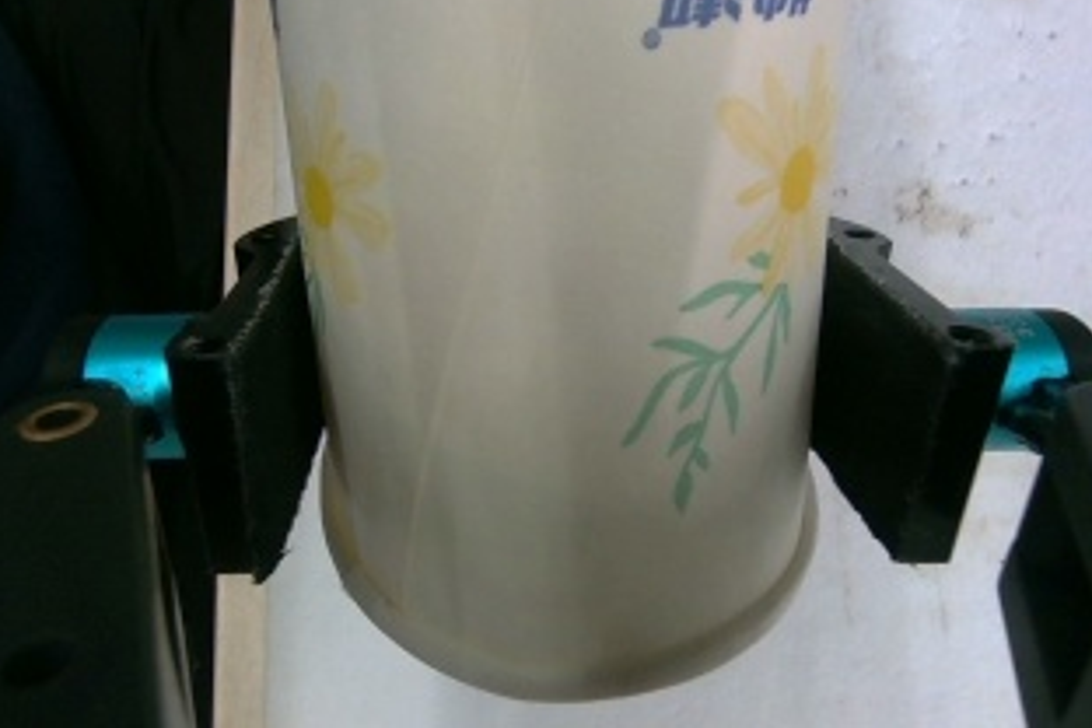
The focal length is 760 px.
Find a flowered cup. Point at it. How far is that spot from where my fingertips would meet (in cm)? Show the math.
Where the fingertips would meet: pixel (553, 351), depth ≈ 11.2 cm
Flowered cup: pixel (558, 292), depth ≈ 7.2 cm
Forward = object depth - fingertip depth = 7.2 - 11.2 = -4.0 cm
Right of the fingertips ≈ -0.3 cm
Down from the fingertips ≈ -0.8 cm
Total distance = sqrt(forward^2 + right^2 + down^2) = sqrt((-4.0)^2 + (-0.3)^2 + (-0.8)^2) = 4.1 cm
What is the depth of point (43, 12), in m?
0.319
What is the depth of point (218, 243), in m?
0.306
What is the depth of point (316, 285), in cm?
8.5
